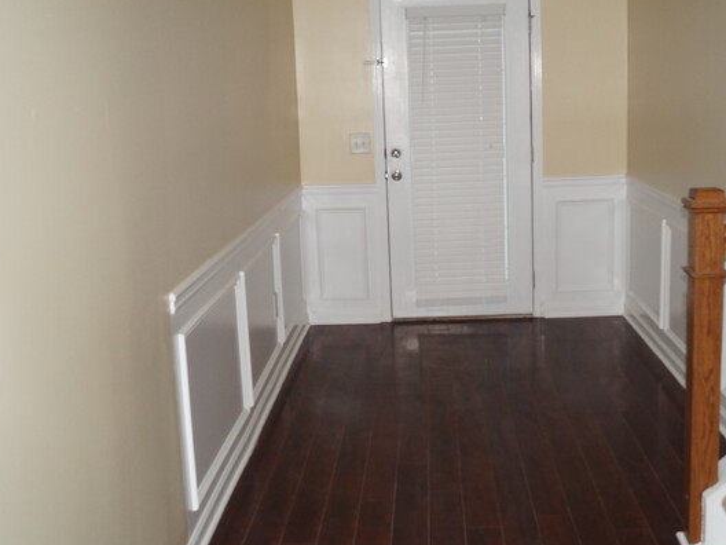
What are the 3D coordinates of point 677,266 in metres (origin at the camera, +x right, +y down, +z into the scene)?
(1.57, -0.03, 4.46)

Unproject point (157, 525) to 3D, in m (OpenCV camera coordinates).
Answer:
(-0.56, 0.69, 2.53)

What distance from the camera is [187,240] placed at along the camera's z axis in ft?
9.38

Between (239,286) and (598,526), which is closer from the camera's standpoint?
(598,526)

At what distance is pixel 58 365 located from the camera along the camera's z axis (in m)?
1.87

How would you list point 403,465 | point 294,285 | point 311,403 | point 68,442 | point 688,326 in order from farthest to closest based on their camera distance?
point 294,285 → point 311,403 → point 403,465 → point 688,326 → point 68,442

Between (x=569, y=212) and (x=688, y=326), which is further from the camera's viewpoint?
(x=569, y=212)

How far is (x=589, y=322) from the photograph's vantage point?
17.6 feet

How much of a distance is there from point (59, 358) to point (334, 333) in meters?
3.56

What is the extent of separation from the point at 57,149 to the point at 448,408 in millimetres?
2540

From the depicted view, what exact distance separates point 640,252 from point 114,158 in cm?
360

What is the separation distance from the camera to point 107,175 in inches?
85.8

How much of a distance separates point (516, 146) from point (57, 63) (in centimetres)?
376

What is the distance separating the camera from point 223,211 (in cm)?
338

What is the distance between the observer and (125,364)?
7.52ft

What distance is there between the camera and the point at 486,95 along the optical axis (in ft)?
17.3

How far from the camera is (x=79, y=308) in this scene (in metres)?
1.98

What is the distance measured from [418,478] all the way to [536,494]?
0.45 meters

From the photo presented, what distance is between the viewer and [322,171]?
17.9 feet

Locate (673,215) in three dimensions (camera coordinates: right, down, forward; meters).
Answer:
(1.54, -0.28, 4.41)

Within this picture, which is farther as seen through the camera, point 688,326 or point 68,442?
point 688,326

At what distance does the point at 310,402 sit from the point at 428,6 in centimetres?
244

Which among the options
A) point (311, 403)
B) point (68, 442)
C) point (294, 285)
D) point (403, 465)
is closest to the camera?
point (68, 442)
